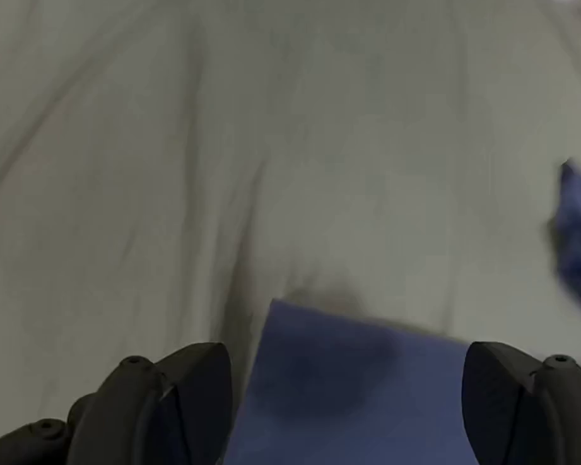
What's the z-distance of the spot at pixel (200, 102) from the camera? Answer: 20.0 centimetres
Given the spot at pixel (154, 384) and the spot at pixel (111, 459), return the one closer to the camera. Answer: the spot at pixel (111, 459)
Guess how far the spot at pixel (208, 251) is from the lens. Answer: 16.0 centimetres
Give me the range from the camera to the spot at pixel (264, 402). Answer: 12.9 centimetres
